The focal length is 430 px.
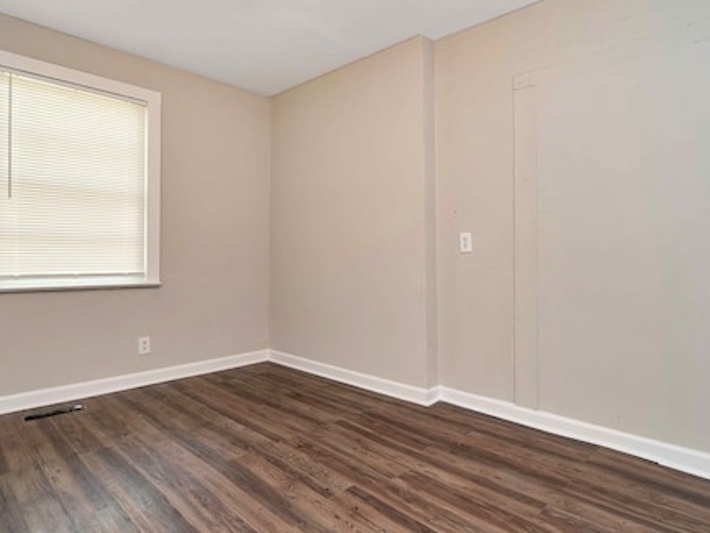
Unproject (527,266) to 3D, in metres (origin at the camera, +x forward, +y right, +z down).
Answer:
(2.64, 1.06, 0.00)

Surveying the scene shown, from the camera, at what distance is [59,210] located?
3096 mm

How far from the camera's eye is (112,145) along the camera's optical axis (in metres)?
3.31

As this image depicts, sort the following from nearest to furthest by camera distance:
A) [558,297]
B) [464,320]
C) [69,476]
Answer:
[69,476], [558,297], [464,320]

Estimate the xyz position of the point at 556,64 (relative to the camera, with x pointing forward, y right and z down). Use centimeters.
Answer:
(247, 118, -118)

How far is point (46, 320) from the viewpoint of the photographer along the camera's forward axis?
9.89ft

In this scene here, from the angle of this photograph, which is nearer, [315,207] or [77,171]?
[77,171]

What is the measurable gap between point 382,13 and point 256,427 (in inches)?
106

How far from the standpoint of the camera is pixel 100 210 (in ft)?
10.8

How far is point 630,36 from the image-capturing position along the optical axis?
2.21 m

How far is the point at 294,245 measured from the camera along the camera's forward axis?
4.06m

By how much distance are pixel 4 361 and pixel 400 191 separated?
9.35 ft

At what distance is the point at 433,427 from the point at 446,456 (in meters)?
0.38

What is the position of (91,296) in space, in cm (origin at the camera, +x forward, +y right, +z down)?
(321, -192, 21)

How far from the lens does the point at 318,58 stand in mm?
3396

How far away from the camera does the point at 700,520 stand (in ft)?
5.56

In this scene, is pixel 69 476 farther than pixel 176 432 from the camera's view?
No

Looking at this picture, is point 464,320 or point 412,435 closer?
point 412,435

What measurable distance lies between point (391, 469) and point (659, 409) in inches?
54.6

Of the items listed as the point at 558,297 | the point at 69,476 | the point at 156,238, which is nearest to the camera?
the point at 69,476

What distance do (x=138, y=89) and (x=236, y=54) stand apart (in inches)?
31.9

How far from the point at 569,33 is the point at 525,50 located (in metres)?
0.26

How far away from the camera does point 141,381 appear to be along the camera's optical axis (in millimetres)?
3441
